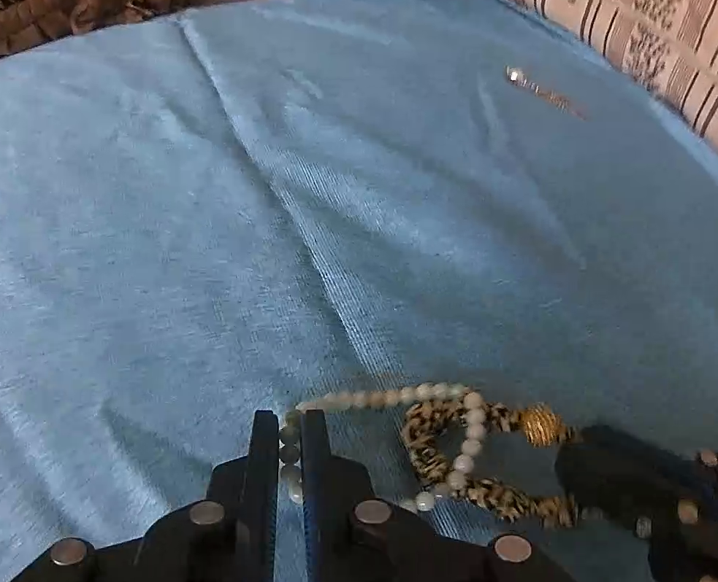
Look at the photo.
(1) The point at (250, 492) is how far from the camera?
Solution: It's 84 mm away.
(2) Give the 3D distance separating the point at (250, 492) and the point at (361, 233).
Solution: My estimate is 135 mm.
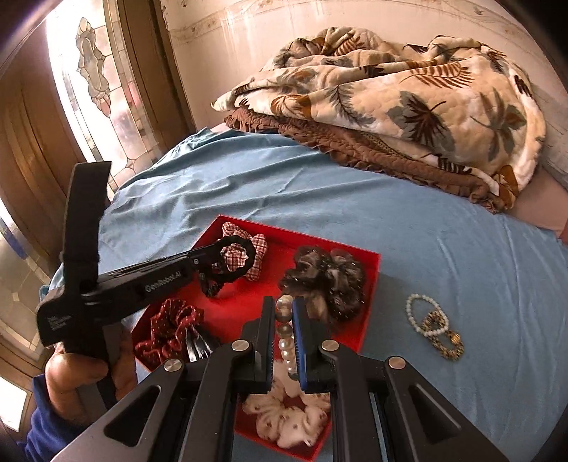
(3) The point at (230, 130) is how far from the camera?
Solution: It's 578 mm away.
(4) Give the 3D distance separating the point at (315, 367) and the point at (178, 326).
Solution: My estimate is 198 mm.
